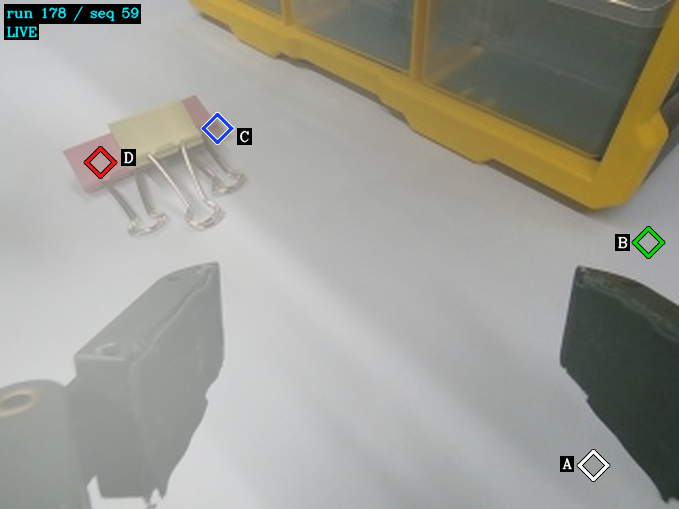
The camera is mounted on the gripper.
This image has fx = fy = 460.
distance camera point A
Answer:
Around 15.3 centimeters.
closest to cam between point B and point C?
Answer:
Point B.
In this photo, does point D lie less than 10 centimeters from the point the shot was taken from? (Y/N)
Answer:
N.
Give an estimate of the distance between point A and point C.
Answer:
Around 26.9 centimeters.
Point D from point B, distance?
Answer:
Around 28.7 centimeters.
